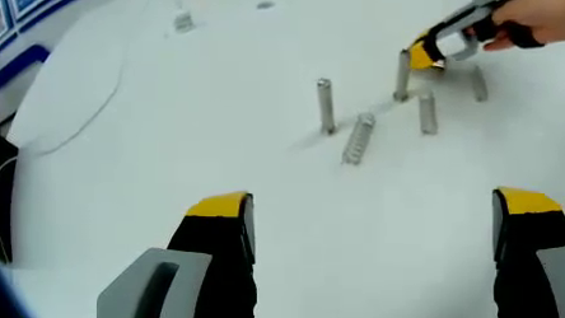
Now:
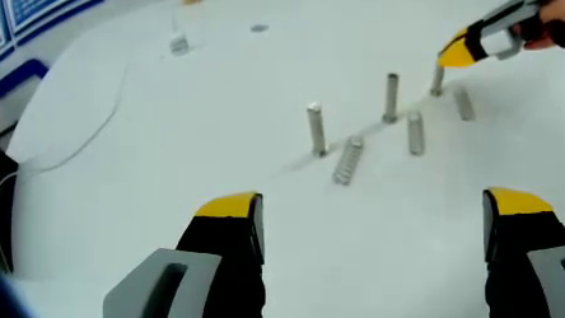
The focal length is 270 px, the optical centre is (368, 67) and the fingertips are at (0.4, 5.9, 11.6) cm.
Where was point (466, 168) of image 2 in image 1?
[478, 151]
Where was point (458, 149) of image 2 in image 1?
[471, 130]
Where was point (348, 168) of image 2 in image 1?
[358, 146]
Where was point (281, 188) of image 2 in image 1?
[287, 168]
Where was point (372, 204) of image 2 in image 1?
[381, 184]
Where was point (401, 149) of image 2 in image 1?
[412, 128]
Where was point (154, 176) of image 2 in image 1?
[154, 159]
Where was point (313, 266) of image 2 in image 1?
[319, 251]
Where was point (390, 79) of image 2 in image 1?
[402, 55]
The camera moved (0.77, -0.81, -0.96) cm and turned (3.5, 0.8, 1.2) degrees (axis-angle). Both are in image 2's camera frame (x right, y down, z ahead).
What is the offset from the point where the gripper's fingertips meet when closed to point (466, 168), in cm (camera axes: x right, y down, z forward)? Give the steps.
Same point in image 1: (478, 151)
Lens distortion: too large to triangulate
Depth by eye ~ 23.8 cm
Right of the camera ~ 9.6 cm
Down from the camera ~ 9.8 cm
From the fingertips = (right, down, depth) - fingertips = (9.6, 9.8, 23.8) - (0.4, 5.9, 11.6) = (9.2, 3.9, 12.2) cm
If I closed now, would that point be between the fingertips? no
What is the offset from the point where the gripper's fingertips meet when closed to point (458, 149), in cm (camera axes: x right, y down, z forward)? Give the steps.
Same point in image 1: (471, 130)
Lens distortion: small
With the camera's turn undone = (471, 130) rotated by (-3.5, -0.8, -1.2) degrees = (470, 145)
Shift in x = 470 - 458 = 12 px
Pixels from centre = 470 - 368 = 102 px
Depth = (focal length * move right - pixels from centre * move ahead) / shift = (270 * 0.77 - 102 * (-0.96)) / 12 = (207.9 - (-97.92)) / 12 = 305.82 / 12 = 25.5 cm
Right of the camera ~ 9.2 cm
Down from the camera ~ 8.3 cm
From the fingertips = (right, down, depth) - fingertips = (9.2, 8.3, 25.5) - (0.4, 5.9, 11.6) = (8.8, 2.4, 13.9) cm
If I closed now, would that point be between the fingertips? no
